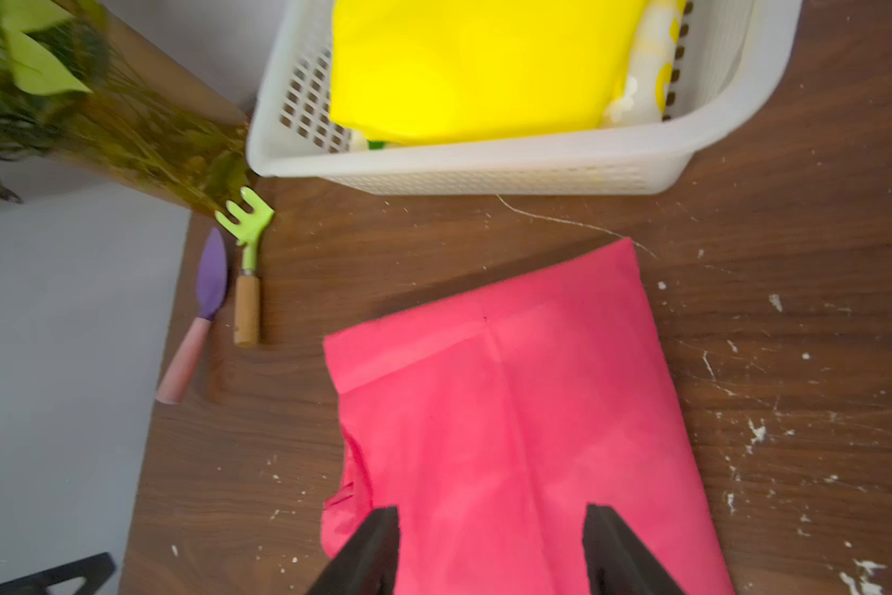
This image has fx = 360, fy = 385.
Q1. Check whether the white perforated basket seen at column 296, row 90 sits less than 20 cm away from the jaw tips.
A1. No

Q2. i need the depth for the pink garment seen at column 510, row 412
In cm, please.
A2. 21.0 cm

Q3. Which direction and how far sideways to align the fingertips with the pink garment (cm)?
A3. 2.0 cm to the right

